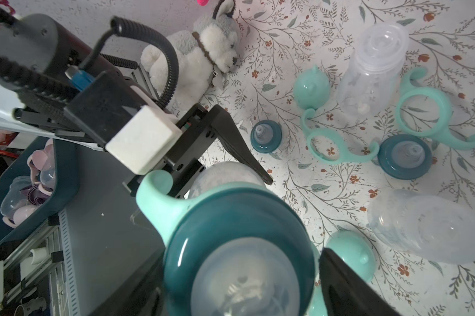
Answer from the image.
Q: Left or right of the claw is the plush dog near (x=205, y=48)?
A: From what I can see, left.
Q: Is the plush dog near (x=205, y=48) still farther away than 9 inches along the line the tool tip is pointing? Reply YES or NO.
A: YES.
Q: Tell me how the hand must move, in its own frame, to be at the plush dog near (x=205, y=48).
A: Move the gripper 3.5 inches to the left, 3.9 inches up and 15.7 inches forward.
